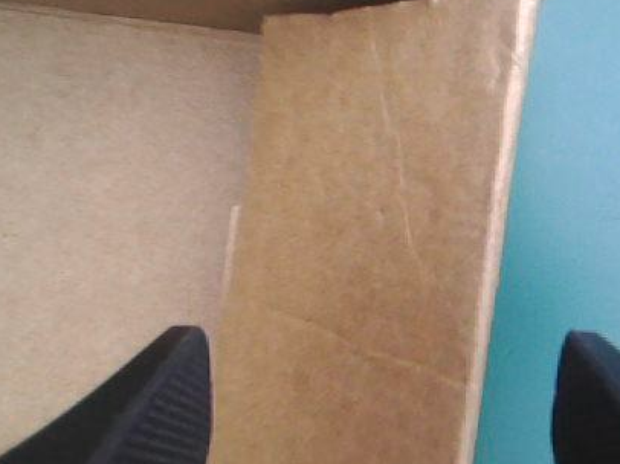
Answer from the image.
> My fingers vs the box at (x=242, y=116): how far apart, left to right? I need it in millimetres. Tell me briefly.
Roughly 50 mm left.
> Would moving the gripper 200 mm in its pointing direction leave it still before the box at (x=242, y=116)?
No.
